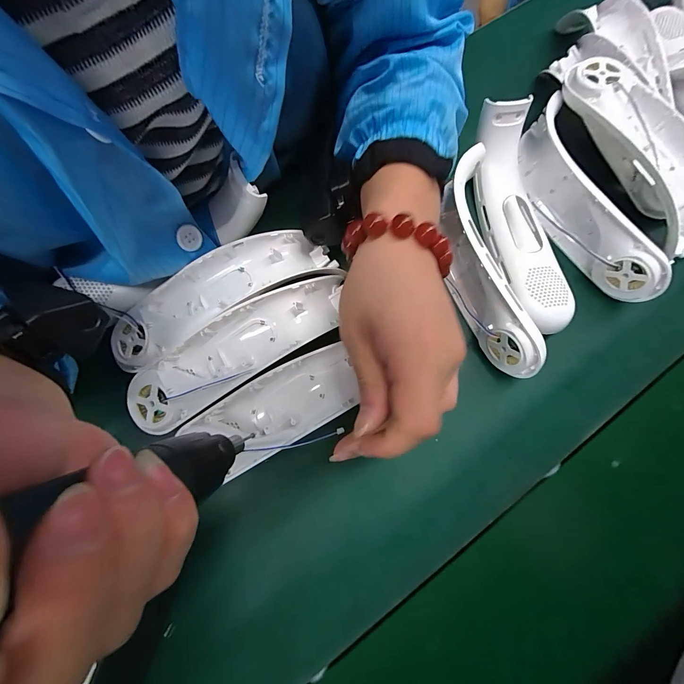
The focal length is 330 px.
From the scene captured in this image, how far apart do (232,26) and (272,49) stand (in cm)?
2.1

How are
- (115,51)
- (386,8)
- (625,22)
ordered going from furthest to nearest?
(625,22), (386,8), (115,51)

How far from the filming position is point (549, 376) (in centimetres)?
29.2

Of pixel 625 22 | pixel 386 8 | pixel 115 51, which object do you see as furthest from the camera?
pixel 625 22

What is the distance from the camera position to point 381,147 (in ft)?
0.754

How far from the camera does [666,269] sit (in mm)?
260

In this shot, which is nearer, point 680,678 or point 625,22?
point 680,678

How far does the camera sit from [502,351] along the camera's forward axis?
263 mm

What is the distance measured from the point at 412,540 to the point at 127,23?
34.8 centimetres

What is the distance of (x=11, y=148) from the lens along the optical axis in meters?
0.150

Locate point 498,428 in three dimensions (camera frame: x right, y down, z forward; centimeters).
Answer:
(13.2, 7.3, 27.9)

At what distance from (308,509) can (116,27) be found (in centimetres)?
31.7

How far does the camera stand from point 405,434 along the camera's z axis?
16.2 centimetres

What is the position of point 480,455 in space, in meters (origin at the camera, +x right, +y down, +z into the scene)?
(0.115, 0.094, 0.273)

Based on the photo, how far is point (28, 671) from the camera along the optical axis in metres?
0.067

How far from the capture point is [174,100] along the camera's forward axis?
17.0 cm

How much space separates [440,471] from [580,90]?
1.143 feet

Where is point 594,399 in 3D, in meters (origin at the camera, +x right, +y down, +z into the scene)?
(0.216, 0.050, 0.282)

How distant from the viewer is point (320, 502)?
0.277 m

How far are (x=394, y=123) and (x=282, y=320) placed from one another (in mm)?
163

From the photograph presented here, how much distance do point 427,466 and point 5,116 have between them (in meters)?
0.318

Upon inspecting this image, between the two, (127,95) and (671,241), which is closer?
(127,95)

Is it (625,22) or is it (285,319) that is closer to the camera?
(285,319)
